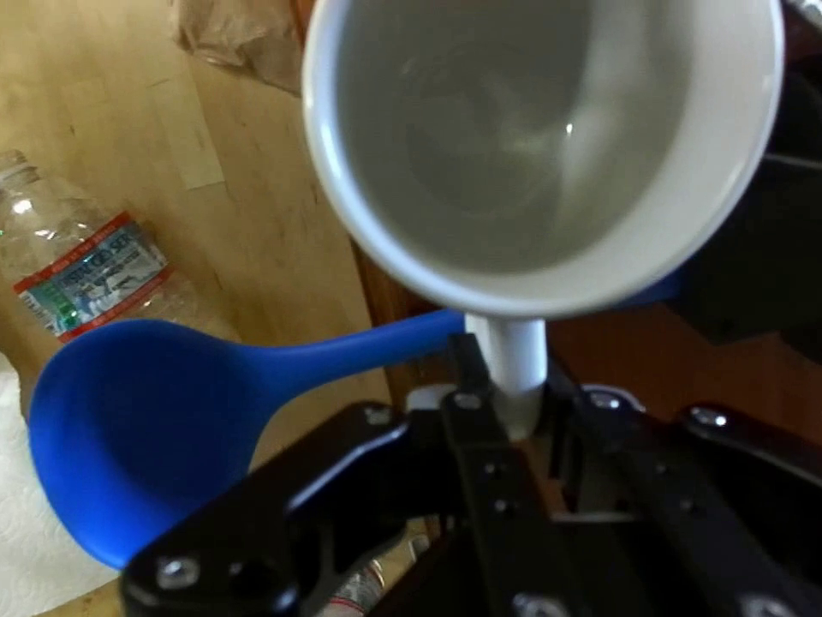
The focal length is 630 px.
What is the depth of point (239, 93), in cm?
35.2
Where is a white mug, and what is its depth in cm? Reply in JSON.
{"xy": [539, 129], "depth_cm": 18.1}
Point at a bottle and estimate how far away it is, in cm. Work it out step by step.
Position in the image: (87, 268)
Endpoints: (24, 302), (126, 212)
Size in the image = sqrt((126 - 24)**2 + (302 - 212)**2) = 136 px
Actual size ~ 7.4 cm
Depth = focal length * actual size / size in the image = 630 * 7.4 / 136 = 34.3 cm
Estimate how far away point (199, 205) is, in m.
0.368
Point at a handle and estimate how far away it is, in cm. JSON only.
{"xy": [312, 365], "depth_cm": 23.7}
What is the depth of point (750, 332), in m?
0.203
